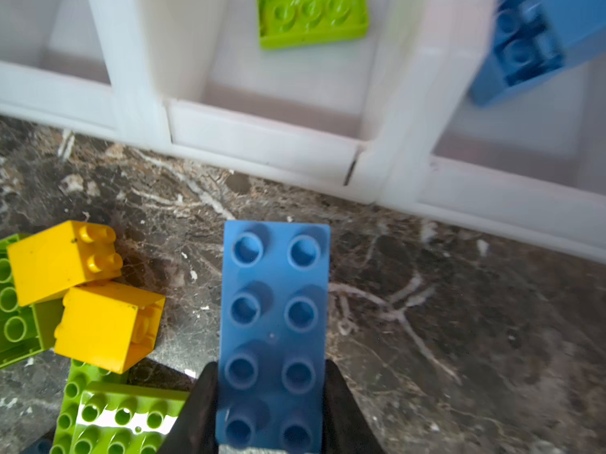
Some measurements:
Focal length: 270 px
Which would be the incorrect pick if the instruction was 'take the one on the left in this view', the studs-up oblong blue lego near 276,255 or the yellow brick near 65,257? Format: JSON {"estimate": "the studs-up oblong blue lego"}
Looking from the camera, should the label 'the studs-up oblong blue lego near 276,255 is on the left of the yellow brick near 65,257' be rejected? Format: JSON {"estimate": "yes"}
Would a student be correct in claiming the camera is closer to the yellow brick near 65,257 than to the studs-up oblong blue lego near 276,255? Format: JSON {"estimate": "no"}
